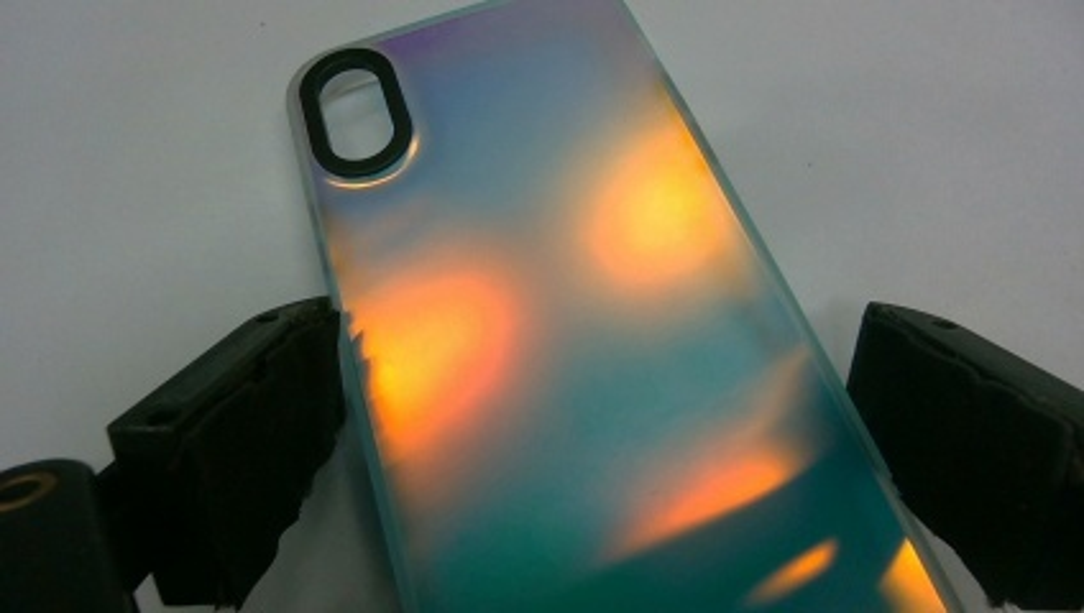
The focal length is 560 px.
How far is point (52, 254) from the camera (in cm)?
10.8
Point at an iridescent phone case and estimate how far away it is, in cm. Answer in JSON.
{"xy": [576, 346], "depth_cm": 8.9}
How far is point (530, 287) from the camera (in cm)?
10.2
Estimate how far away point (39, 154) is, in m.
0.12
